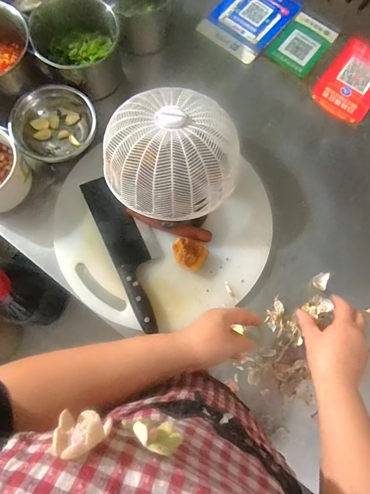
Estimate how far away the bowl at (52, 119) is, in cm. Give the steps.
Edge pixels: (7, 124), (97, 124)
Physical size: about 16.4 cm
Size in the image = 97 - 7 = 90 px
Focal length: about 330 px
Depth = focal length * physical size / size in the image = 330 * 16.4 / 90 = 60.1 cm
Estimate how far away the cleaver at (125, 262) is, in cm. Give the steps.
Edge pixels: (93, 179), (159, 330)
Physical size: about 28.6 cm
Size in the image = sqrt((159 - 93)^2 + (330 - 179)^2) = 165 px
Depth = focal length * physical size / size in the image = 330 * 28.6 / 165 = 57.2 cm
